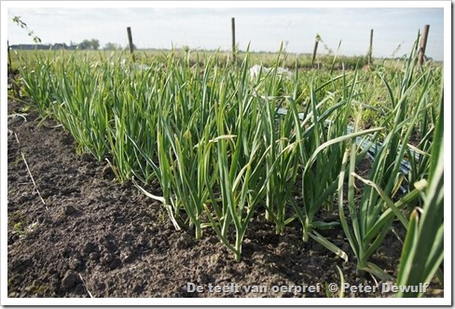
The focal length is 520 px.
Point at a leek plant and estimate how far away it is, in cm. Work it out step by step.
Position in the image: (381, 175)
Opposite edges: (359, 269), (413, 62)
Apparent size = sqrt((413 - 359)^2 + (269 - 62)^2) = 214 px
Actual size: about 55.0 cm
Distance = focal length * actual size / apparent size = 520 * 55.0 / 214 = 133.6 cm
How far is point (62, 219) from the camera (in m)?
1.711
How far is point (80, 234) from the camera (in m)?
1.631
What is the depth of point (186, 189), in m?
1.552
